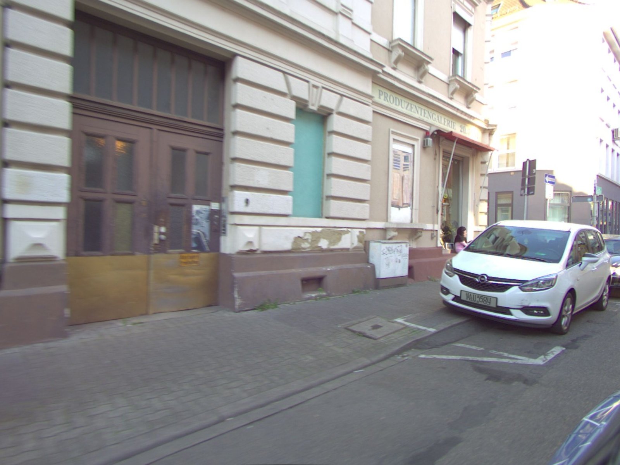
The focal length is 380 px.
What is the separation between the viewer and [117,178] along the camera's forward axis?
508 centimetres

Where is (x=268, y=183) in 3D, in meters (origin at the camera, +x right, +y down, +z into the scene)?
(-0.71, -0.80, 6.46)

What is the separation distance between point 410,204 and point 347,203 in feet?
9.41

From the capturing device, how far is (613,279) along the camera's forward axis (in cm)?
806

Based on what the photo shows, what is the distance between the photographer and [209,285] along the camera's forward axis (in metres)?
6.07

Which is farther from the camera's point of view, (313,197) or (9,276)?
(313,197)

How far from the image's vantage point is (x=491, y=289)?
19.7 feet

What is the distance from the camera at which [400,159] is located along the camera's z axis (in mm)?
9714

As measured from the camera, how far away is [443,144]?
1120cm

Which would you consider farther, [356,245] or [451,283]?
[356,245]

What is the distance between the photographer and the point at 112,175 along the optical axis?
502cm

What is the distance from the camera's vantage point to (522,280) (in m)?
5.74

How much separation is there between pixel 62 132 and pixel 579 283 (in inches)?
294

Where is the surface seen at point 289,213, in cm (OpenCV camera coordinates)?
(-37, -33, 687)

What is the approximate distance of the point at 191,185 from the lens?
582 cm

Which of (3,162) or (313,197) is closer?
(3,162)

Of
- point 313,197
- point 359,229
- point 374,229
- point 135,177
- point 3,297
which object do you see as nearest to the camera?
point 3,297

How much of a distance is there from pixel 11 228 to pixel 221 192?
289 cm

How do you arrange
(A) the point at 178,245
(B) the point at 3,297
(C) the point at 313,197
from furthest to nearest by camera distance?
1. (C) the point at 313,197
2. (A) the point at 178,245
3. (B) the point at 3,297

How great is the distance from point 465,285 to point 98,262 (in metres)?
5.38

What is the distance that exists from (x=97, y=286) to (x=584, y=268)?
7371mm

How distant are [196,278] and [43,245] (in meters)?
2.21

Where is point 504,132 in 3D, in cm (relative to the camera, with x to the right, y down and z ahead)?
(1258, -625, 2568)
